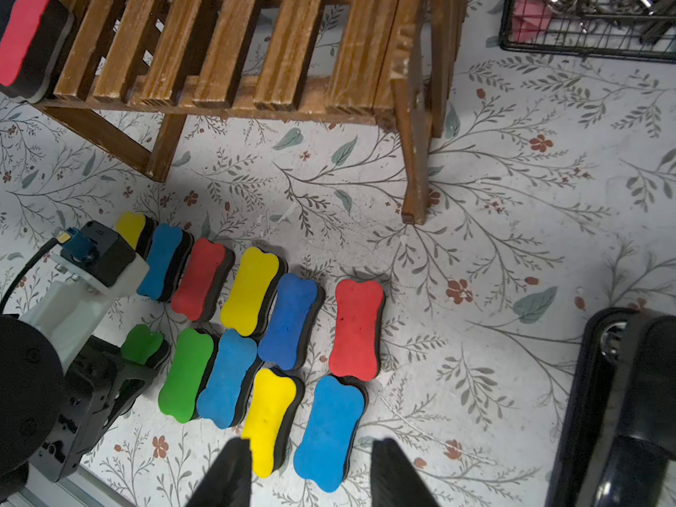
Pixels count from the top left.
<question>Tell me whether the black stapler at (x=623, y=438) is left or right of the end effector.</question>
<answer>Right</answer>
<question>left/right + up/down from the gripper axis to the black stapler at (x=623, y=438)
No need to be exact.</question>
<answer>0.16 m right and 0.07 m down</answer>
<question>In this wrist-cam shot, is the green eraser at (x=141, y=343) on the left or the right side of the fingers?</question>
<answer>Left</answer>
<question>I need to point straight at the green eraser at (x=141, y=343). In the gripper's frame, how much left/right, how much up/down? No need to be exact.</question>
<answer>0.17 m left and 0.13 m down</answer>
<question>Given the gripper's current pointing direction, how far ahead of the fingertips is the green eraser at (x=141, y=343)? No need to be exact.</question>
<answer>Approx. 0.20 m</answer>
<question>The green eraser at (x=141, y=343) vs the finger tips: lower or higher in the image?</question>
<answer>Higher</answer>
